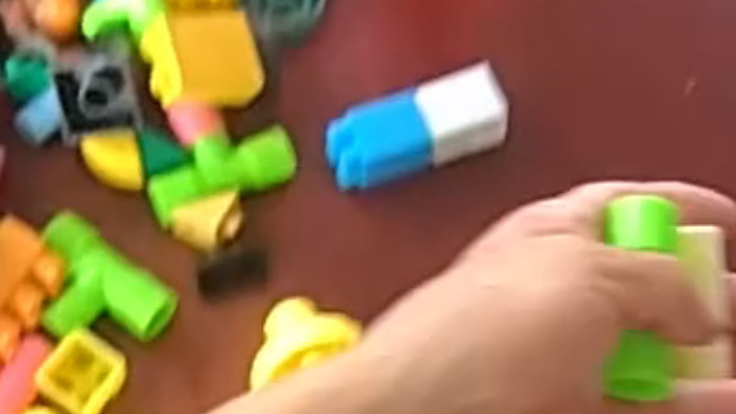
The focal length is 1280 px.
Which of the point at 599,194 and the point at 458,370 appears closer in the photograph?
the point at 458,370

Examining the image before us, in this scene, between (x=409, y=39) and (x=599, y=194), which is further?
(x=409, y=39)

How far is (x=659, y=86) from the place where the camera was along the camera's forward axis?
55.4cm

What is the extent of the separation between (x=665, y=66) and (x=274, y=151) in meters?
0.174

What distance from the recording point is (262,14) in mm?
546

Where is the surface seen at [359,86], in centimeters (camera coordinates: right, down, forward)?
(-0.4, -5.1, 54.3)

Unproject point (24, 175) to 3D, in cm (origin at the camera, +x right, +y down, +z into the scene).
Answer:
(-13.8, -1.3, 50.5)

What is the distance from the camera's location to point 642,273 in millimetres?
341

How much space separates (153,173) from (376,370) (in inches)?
8.46

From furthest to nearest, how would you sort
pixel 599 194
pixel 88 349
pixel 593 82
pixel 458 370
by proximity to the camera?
pixel 593 82
pixel 88 349
pixel 599 194
pixel 458 370

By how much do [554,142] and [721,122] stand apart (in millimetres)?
70

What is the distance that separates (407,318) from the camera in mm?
325

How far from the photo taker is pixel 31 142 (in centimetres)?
51.1

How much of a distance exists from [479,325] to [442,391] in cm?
1.9

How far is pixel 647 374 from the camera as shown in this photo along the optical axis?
35.8 centimetres

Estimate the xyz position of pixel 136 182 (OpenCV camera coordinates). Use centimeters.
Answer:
(-9.3, -1.0, 50.8)

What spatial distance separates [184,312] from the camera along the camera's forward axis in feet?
1.593

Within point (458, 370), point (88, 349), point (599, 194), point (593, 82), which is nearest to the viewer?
point (458, 370)

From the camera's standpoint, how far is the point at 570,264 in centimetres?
33.5

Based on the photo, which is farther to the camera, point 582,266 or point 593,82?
point 593,82

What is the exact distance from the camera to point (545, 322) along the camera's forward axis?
32.0 centimetres

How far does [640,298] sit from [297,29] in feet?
0.841

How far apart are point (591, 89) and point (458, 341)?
26.1cm
